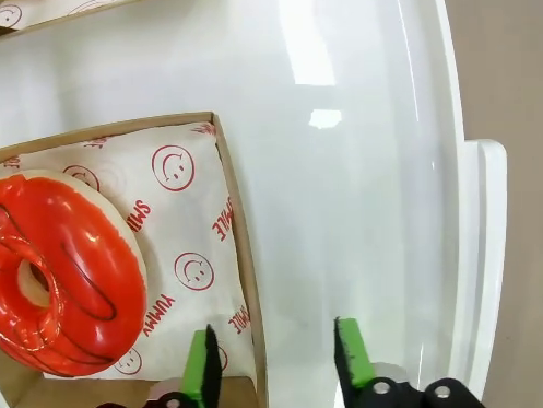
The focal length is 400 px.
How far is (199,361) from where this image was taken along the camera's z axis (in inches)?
4.64

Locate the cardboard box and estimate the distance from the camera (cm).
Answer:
[68,396], 16.7 cm

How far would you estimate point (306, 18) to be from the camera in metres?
0.13

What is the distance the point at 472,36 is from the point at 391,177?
0.227 ft

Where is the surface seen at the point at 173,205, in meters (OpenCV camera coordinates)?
(-0.038, 0.000, 0.150)

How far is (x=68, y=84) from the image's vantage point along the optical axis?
0.466 feet

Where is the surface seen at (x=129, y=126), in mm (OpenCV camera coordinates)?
(-50, -28, 133)

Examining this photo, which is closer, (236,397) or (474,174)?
(474,174)

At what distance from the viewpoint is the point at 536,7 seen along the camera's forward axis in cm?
13.0

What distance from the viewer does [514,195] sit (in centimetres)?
15.1

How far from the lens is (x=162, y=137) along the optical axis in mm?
143

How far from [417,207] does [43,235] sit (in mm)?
139

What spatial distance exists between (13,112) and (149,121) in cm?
7.1

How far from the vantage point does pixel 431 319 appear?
0.505 ft

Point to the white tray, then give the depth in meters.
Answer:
(363,182), 0.145 meters

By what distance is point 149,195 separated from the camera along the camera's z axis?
150 millimetres

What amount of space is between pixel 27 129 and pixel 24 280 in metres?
0.07

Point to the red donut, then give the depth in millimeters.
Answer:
(51, 270), 127 millimeters

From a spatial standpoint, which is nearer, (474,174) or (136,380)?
(474,174)
